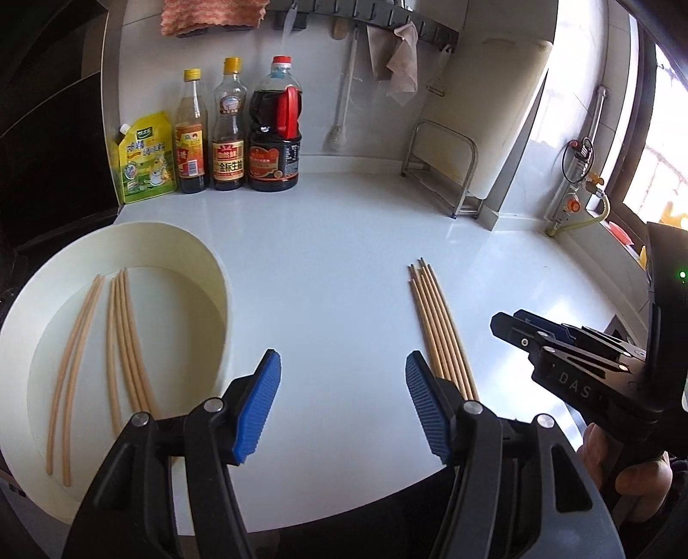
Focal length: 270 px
[INFO] pixel column 271, row 309 rearward offset from pixel column 456, row 396: 19 cm
[INFO] pixel column 328, row 403 z distance from camera: 21 cm
[INFO] Euclidean pixel column 335, row 105–pixel column 317, row 496: 63 cm
[INFO] estimated depth of pixel column 335, row 105: 46 cm
[INFO] est. distance pixel column 456, row 396 to pixel column 386, row 459: 14 cm
[INFO] pixel column 386, row 459 camera range: 18 cm
